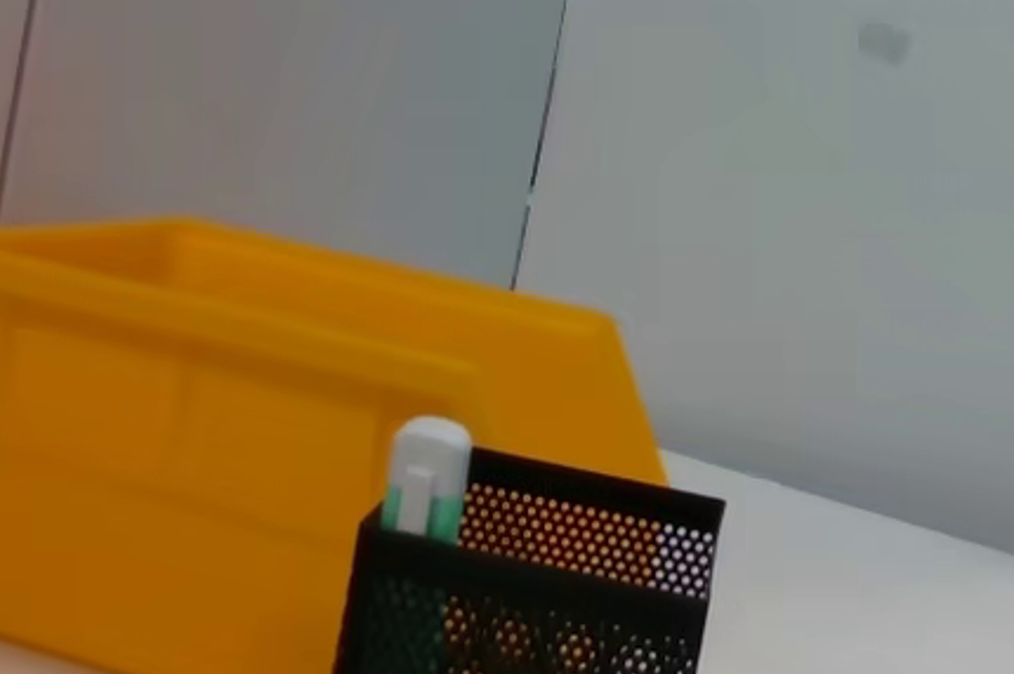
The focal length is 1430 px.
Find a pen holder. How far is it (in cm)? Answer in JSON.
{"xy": [543, 599], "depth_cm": 28.2}
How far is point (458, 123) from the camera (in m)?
0.81
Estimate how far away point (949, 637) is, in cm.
61.1
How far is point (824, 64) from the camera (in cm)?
86.7
